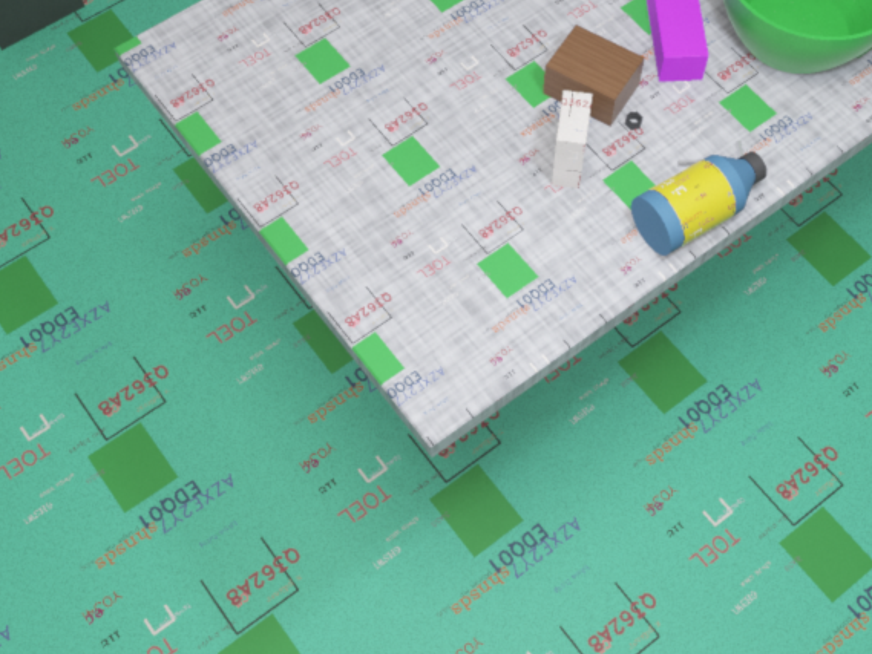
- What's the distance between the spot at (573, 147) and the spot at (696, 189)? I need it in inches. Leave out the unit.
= 4.7
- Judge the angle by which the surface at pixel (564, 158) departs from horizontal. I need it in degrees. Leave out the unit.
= 90
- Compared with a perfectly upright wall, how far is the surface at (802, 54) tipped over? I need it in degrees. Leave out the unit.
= 15
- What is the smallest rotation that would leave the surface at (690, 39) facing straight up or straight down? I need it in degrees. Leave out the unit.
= 0
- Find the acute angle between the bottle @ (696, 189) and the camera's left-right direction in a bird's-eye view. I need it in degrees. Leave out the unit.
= 32
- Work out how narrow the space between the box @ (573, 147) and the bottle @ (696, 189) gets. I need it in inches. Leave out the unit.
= 2.3
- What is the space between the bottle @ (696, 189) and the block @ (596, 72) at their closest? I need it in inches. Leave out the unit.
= 3.8
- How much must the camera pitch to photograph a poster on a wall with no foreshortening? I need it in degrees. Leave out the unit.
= 64
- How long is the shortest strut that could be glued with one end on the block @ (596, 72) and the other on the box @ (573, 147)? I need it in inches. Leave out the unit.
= 1.1
